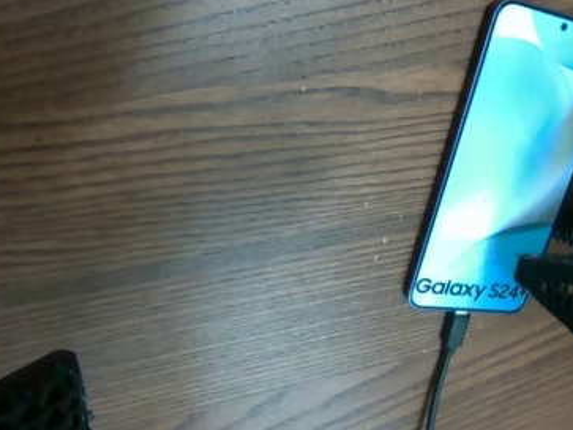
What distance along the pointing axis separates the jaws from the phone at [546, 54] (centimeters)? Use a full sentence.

To be level with the phone at [546, 54], the gripper must still advance 17 cm.

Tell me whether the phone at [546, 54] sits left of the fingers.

no

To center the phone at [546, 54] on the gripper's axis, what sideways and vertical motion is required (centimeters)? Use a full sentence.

The in-plane displacement from the gripper axis to the phone at [546, 54] amounts to 10 cm to the right and 3 cm up.

